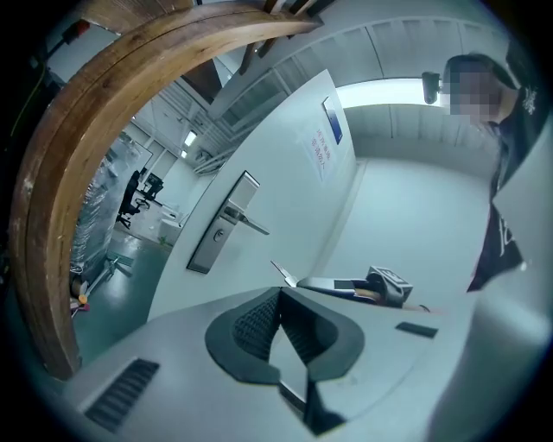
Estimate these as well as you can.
* **which farther the spot at pixel (364, 298) vs the spot at pixel (193, 130):** the spot at pixel (193, 130)
* **depth reading for the spot at pixel (271, 298):** 9.0 cm
* **the spot at pixel (320, 168)–the spot at pixel (280, 206) distance:** 34.3 cm
* **real distance the spot at pixel (271, 298) to the spot at pixel (364, 298):** 15.0 cm
* **the spot at pixel (218, 155) depth:** 323.7 cm
